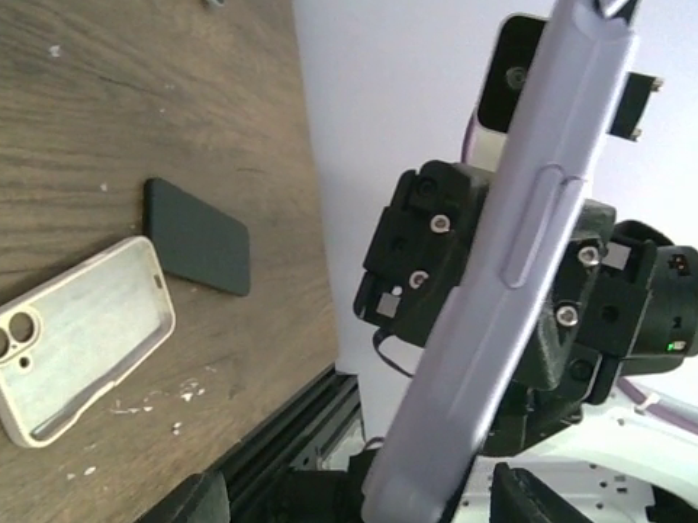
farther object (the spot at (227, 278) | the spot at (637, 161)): spot at (637, 161)
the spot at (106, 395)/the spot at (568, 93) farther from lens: spot at (106, 395)
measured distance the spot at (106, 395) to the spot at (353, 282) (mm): 523
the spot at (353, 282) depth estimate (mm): 853
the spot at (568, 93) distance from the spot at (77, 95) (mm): 362
